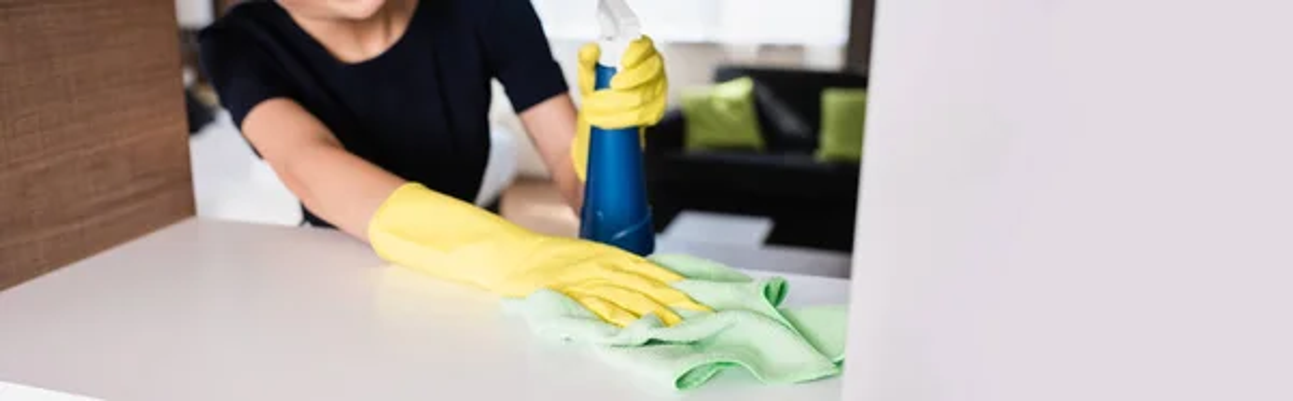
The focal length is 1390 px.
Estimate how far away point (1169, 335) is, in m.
1.130
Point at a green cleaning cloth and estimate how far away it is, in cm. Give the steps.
Location: (705, 333)
Opposite edges: (507, 307), (843, 337)
Size in pixels = sqrt((843 - 507)^2 + (337 - 307)^2) = 337 px
True size: about 35.4 cm
Distance from the camera = focal length * true size / size in pixels = 1390 * 35.4 / 337 = 146.0 cm
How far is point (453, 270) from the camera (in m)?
1.665
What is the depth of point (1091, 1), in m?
1.113
